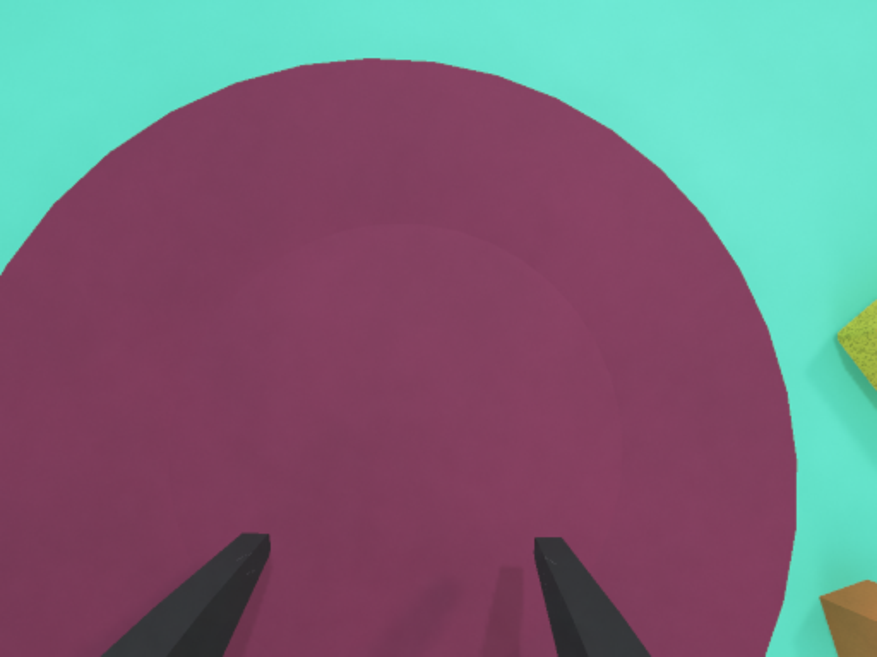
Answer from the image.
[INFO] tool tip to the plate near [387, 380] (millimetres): 52
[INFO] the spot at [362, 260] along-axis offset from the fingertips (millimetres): 48
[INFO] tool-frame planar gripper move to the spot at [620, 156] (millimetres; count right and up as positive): 74, 112
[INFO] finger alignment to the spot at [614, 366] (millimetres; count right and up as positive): 72, 38
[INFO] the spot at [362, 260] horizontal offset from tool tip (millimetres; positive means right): -17
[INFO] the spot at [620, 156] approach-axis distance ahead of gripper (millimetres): 59
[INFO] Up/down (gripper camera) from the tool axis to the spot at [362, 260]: up
